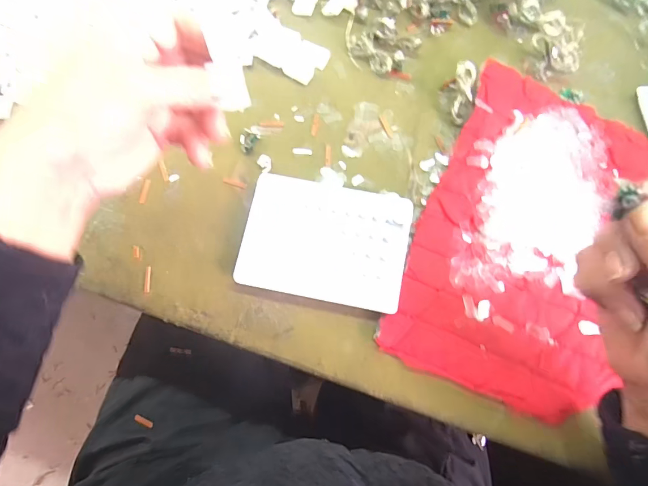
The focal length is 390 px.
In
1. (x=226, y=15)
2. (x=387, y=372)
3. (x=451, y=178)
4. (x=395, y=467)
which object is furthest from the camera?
(x=226, y=15)

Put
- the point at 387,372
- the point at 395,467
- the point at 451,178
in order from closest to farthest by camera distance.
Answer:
1. the point at 395,467
2. the point at 387,372
3. the point at 451,178

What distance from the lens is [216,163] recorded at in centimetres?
34.4

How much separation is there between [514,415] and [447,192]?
0.18 meters

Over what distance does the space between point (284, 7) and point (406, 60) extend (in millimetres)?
132

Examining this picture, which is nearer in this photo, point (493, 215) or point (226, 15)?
point (493, 215)

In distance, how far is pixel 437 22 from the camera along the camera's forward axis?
376 millimetres

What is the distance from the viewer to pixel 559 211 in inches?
12.49

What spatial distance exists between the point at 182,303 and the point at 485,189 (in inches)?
10.58

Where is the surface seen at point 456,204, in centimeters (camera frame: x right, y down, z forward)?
(11.2, -3.2, 32.5)

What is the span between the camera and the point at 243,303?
1.030 feet

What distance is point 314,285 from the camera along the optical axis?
0.31 meters

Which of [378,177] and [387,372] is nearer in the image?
[387,372]

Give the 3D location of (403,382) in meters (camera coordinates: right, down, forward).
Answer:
(0.061, 0.106, 0.296)

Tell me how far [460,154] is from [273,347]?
227mm

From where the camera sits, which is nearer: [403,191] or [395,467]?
[395,467]

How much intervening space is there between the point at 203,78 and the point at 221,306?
17.2cm

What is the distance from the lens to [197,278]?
12.59 inches

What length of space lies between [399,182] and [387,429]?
0.932ft

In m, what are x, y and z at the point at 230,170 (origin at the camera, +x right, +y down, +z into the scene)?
(-0.082, -0.064, 0.345)

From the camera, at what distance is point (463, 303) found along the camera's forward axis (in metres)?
0.31

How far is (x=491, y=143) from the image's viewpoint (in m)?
0.34

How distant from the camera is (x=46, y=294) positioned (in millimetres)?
215
